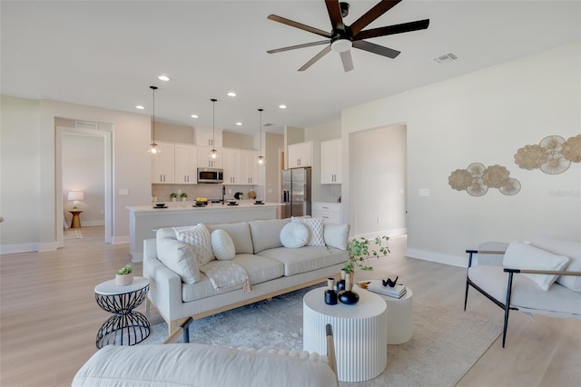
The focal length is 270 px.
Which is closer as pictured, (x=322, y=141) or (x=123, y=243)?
(x=123, y=243)

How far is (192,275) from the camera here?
7.47ft

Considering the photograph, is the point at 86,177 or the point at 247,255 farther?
the point at 86,177

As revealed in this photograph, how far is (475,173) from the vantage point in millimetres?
4242

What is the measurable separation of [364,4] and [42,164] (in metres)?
6.40

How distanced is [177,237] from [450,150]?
435 centimetres

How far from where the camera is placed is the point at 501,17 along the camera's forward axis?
112 inches

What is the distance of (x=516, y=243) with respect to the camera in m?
2.58

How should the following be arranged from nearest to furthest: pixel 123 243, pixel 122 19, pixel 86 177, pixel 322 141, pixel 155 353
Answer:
pixel 155 353
pixel 122 19
pixel 123 243
pixel 322 141
pixel 86 177

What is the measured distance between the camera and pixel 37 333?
93.0 inches

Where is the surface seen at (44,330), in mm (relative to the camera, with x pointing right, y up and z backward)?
(-2190, -1219, -2424)

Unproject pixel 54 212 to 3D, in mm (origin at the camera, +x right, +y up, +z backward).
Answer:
(-4798, -379, -5535)

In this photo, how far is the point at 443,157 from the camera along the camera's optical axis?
15.1 feet

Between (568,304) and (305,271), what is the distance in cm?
217

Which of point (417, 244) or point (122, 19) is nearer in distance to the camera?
point (122, 19)

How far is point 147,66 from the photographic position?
12.8 ft

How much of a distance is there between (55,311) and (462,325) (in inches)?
157

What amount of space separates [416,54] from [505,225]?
2762 millimetres

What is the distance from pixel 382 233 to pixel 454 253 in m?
2.47

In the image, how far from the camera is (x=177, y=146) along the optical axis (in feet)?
23.9

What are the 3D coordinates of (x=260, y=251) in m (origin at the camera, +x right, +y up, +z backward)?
(-0.37, -0.72, -3.39)

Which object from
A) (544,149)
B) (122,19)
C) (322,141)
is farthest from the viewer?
(322,141)

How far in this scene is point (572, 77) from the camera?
134 inches
